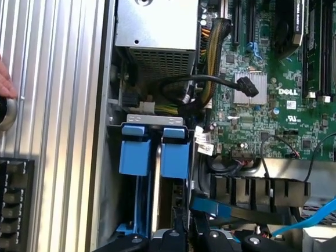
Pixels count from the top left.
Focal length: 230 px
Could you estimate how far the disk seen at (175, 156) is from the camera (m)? Seen from the camera, the disk seen at (175, 156) lies at a depth of 0.179 meters.
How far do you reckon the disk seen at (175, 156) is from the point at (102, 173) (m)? The actual distance between the disk seen at (175, 156) and the point at (102, 173) is close to 0.057 meters.
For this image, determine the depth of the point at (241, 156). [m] The camera sees the point at (241, 156) at a depth of 0.309 meters.
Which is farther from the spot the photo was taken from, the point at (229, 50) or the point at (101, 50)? Comparing the point at (229, 50) with the point at (101, 50), the object at greater depth is the point at (229, 50).
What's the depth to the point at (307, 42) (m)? The point at (307, 42) appears at a camera distance of 0.313 meters.
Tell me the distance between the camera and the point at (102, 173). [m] The estimated depth of the point at (102, 173) from the camera is 0.167 meters.
